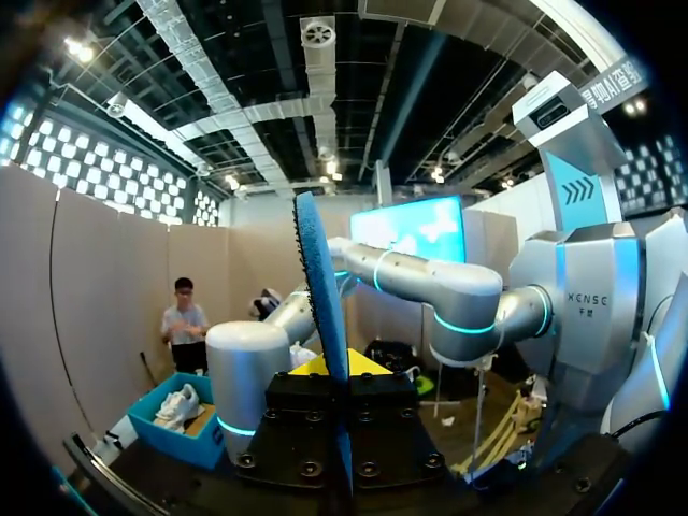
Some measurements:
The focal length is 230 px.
camera depth of the spot at pixel (253, 211):
714 cm
nearer item, the spot at pixel (206, 277) vs the spot at pixel (391, 141):
the spot at pixel (206, 277)
relative depth the spot at pixel (276, 198) wrt the spot at pixel (423, 317):
499 cm
the spot at pixel (347, 319) camera range:
236 cm
